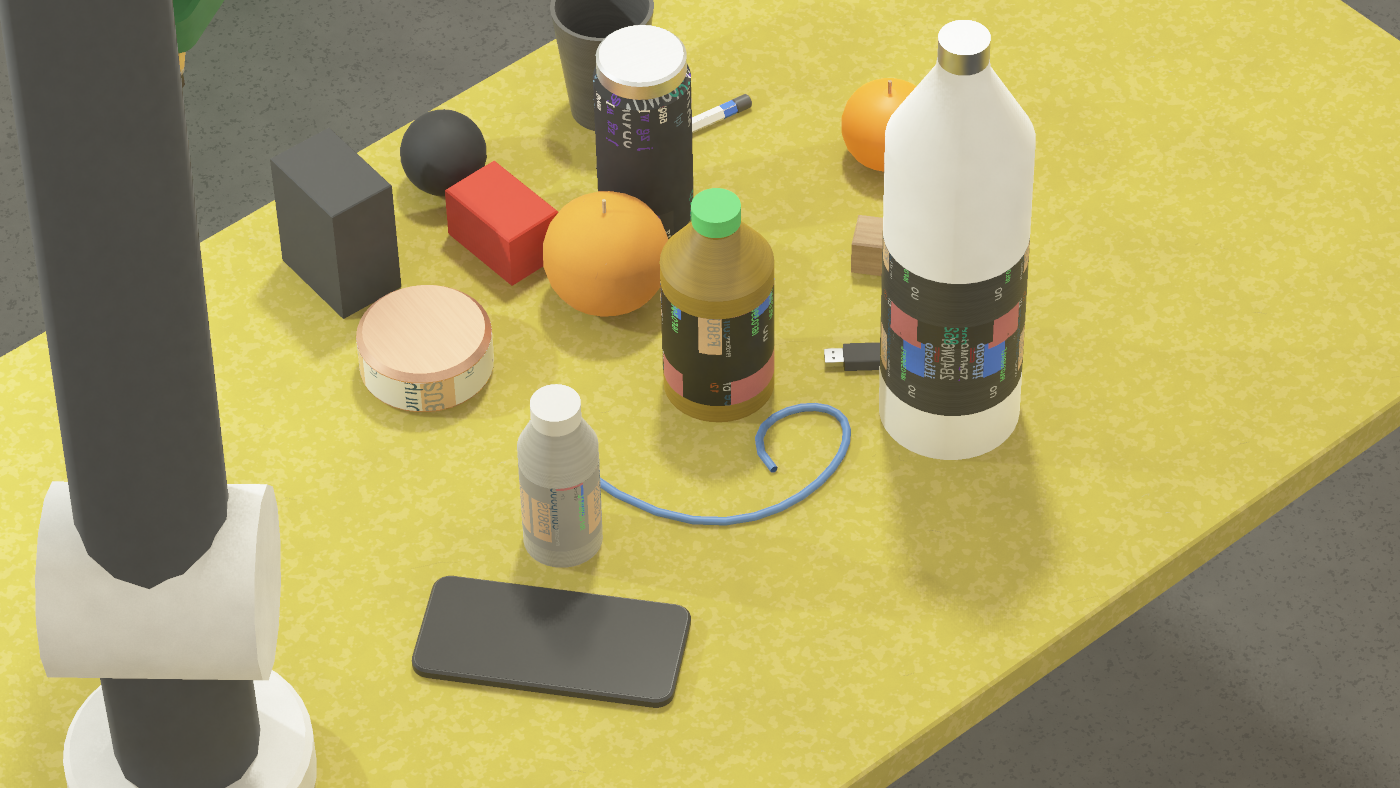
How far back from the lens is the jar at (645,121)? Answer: About 2.66 m.
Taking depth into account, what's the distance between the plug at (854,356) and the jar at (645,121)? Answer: Just about 0.20 m.
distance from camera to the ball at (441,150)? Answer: The depth is 2.74 m.
